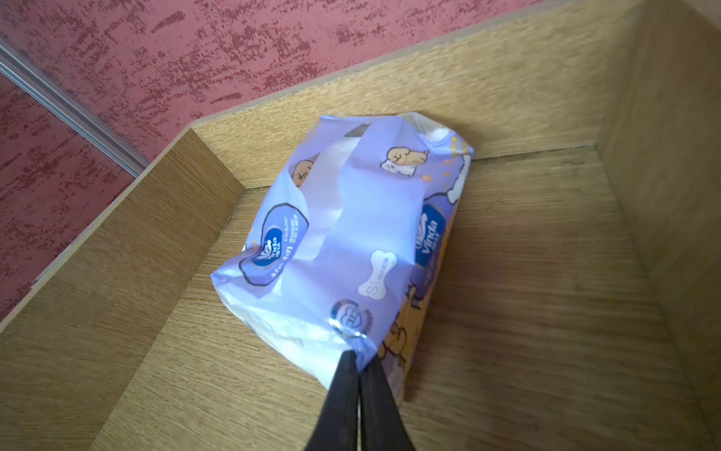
Operator: Teleop check — nudging the hand 20 mm forward, would it still be short of the lilac tissue box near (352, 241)? (yes/no)
Robot: yes
Operator: Report the horizontal and vertical correction that brings the gripper in line with the lilac tissue box. Report lengths in millimeters.
Robot: left by 3 mm and up by 31 mm
